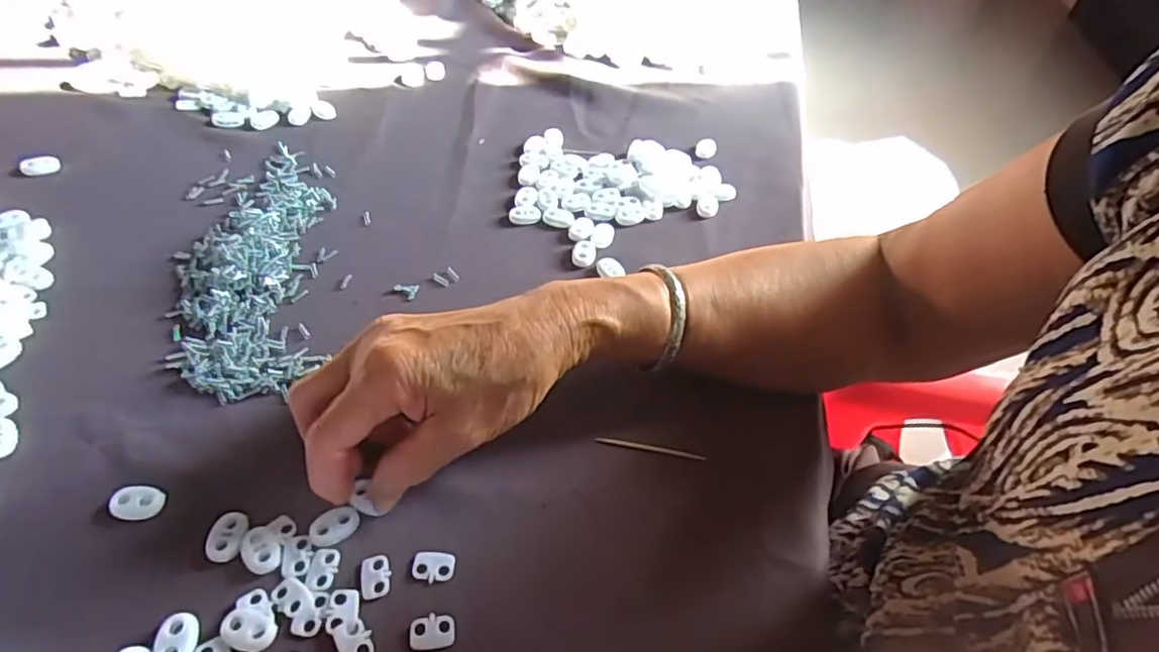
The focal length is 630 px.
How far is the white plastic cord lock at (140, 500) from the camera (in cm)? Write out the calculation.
Edge pixels: (107, 505), (166, 502)
Physical span ≈ 2.8 cm
Span in the image = sqrt((166 - 107)^2 + (505 - 502)^2) = 59 px
Distance = focal length * physical span / span in the image = 630 * 2.8 / 59 = 29.9 cm
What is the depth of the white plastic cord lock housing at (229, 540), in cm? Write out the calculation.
Edge pixels: (236, 511), (215, 562)
Physical span ≈ 2.6 cm
Span in the image = sqrt((236 - 215)^2 + (562 - 511)^2) = 55 px
Distance = focal length * physical span / span in the image = 630 * 2.6 / 55 = 29.8 cm
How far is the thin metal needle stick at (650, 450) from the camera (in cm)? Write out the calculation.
Edge pixels: (594, 439), (706, 458)
Physical span ≈ 6.1 cm
Span in the image = sqrt((706 - 594)^2 + (458 - 439)^2) = 114 px
Distance = focal length * physical span / span in the image = 630 * 6.1 / 114 = 33.7 cm
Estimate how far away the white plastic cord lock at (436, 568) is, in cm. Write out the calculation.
Edge pixels: (410, 567), (455, 567)
Physical span ≈ 2.1 cm
Span in the image = 455 - 410 = 45 px
Distance = focal length * physical span / span in the image = 630 * 2.1 / 45 = 29.4 cm
